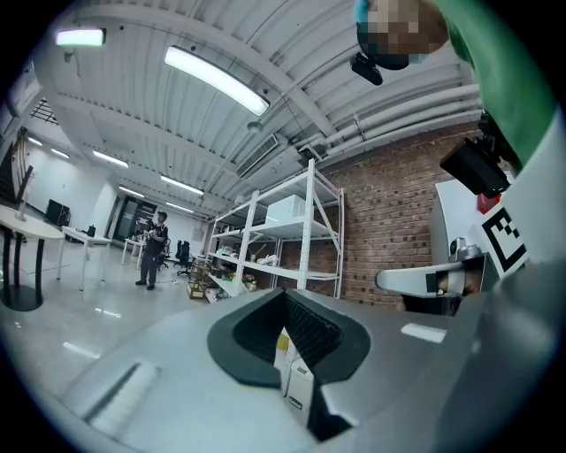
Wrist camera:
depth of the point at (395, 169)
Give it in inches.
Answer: 43.1 inches
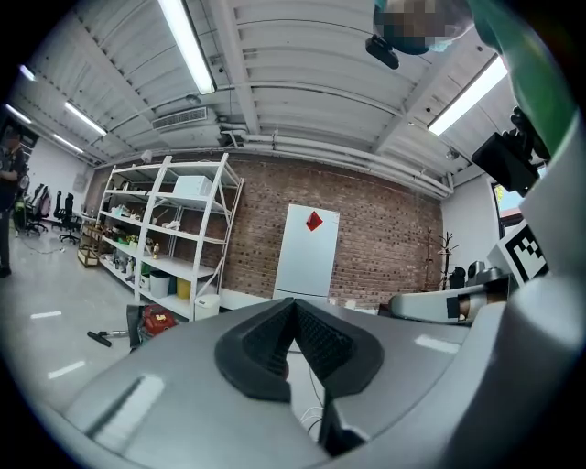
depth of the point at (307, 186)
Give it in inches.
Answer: 79.7 inches
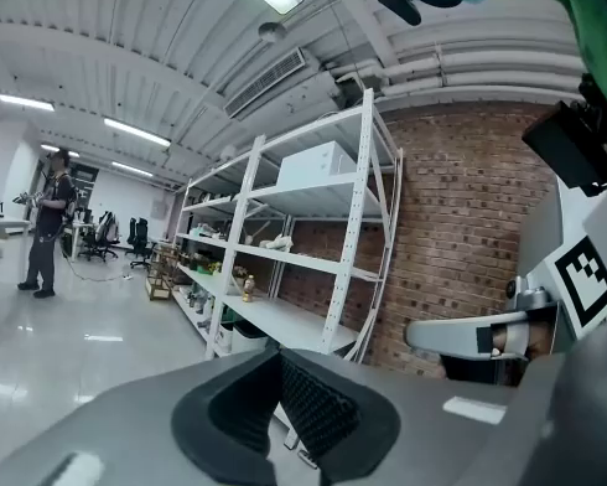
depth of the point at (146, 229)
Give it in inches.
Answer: 138.9 inches
